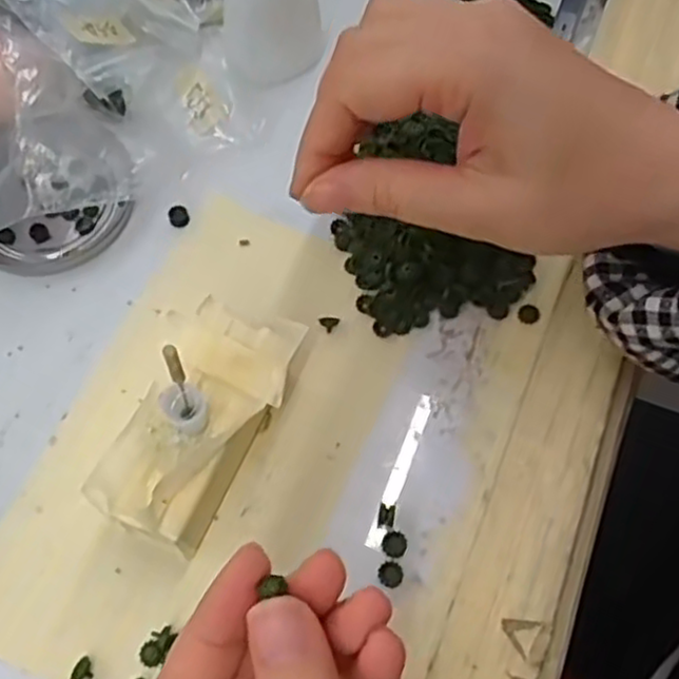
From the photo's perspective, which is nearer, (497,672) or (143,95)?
(497,672)

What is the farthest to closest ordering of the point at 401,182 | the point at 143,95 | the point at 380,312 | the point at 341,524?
the point at 143,95, the point at 380,312, the point at 341,524, the point at 401,182

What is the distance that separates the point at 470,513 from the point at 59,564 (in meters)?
0.150

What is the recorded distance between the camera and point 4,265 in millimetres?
312

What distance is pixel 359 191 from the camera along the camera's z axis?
0.795 ft

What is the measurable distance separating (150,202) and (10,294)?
7.1 centimetres

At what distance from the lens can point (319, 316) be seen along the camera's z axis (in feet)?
1.000

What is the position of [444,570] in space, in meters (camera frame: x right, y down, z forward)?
(0.037, 0.082, 0.267)

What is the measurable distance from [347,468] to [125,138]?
0.595 ft

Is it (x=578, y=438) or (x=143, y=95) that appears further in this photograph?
(x=143, y=95)

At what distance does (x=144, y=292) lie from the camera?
311 mm

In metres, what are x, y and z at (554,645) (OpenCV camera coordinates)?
(0.073, 0.104, 0.257)

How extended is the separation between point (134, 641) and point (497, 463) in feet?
0.473

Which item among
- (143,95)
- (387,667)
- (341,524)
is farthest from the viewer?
(143,95)

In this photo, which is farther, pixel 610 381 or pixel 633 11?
pixel 633 11

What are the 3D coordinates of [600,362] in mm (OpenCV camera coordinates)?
(103, 9, 298)

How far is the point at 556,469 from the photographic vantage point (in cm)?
28.1

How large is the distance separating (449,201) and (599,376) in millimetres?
108

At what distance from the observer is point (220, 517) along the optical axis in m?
0.274

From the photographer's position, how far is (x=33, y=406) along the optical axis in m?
0.291

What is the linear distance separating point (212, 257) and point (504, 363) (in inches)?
5.11

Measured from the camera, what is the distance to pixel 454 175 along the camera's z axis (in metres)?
0.233

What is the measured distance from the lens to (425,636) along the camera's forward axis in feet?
0.849
